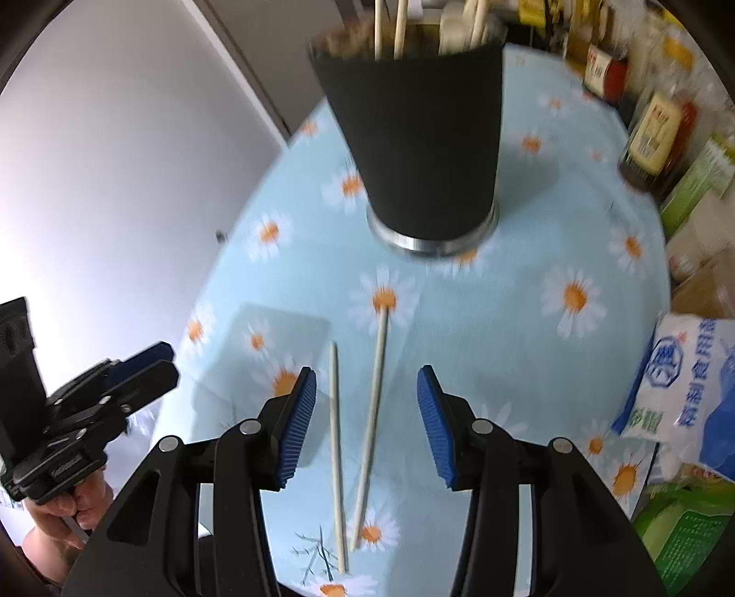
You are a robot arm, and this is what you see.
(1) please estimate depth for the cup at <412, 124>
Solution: About 11 centimeters.
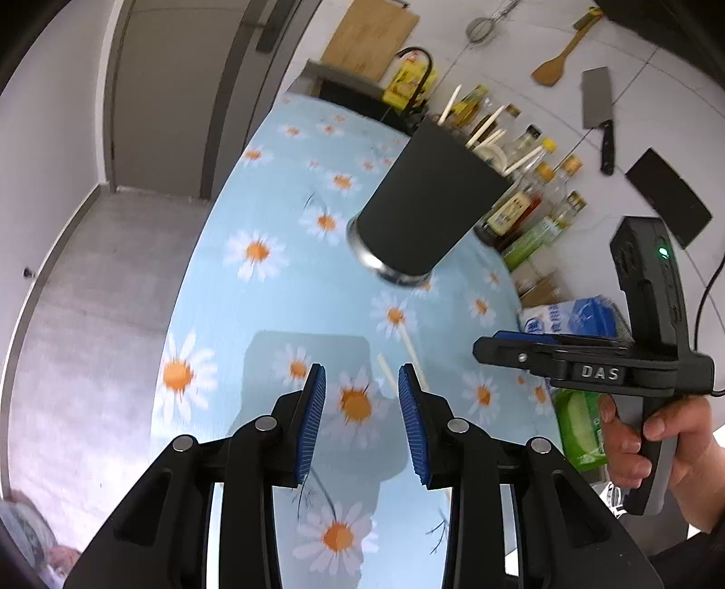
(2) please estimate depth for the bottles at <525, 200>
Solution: About 41 centimeters.
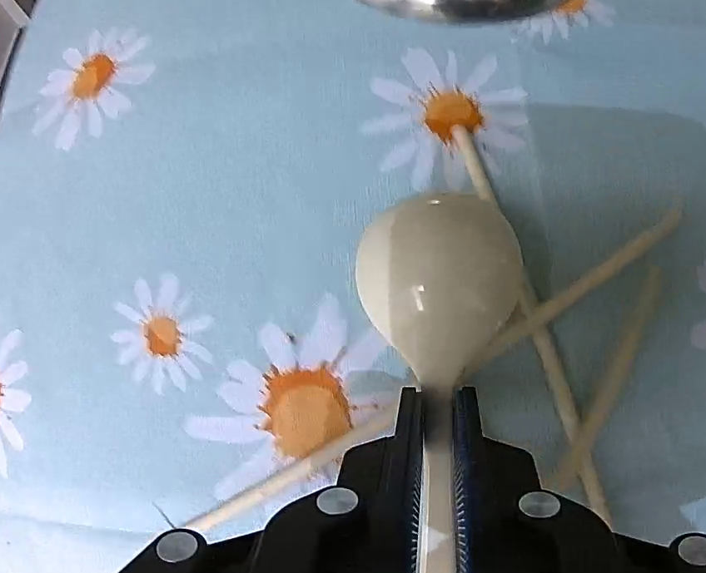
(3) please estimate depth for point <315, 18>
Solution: About 18 centimeters.
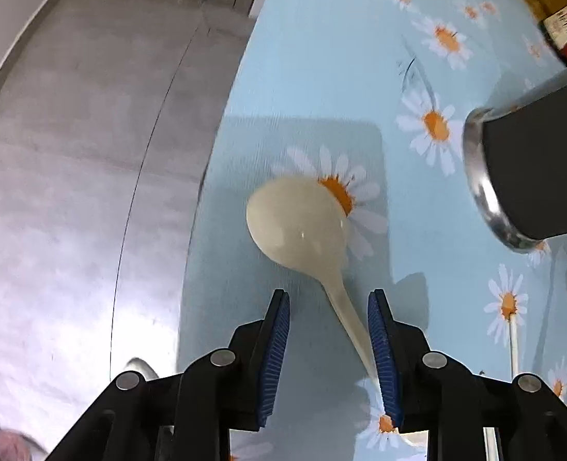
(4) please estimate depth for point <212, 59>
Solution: About 111 centimeters.
